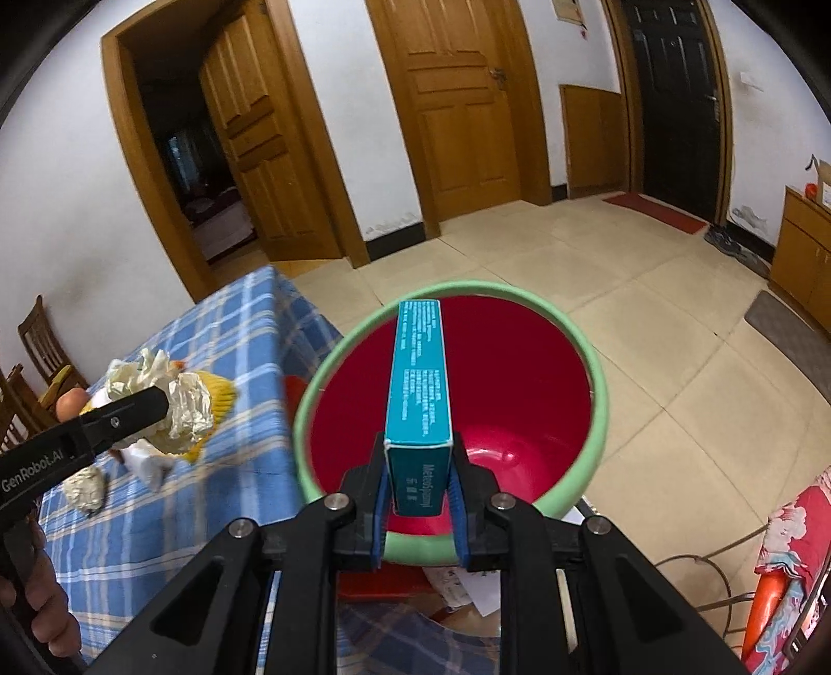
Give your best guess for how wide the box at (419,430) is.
2 cm

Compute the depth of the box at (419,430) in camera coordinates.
9 cm

